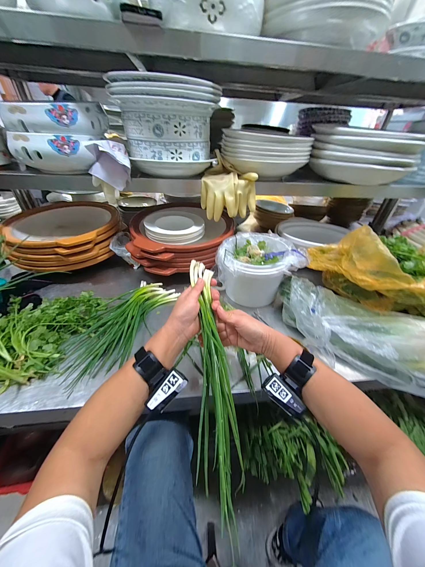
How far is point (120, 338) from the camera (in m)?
0.519
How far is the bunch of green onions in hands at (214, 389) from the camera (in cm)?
34.5
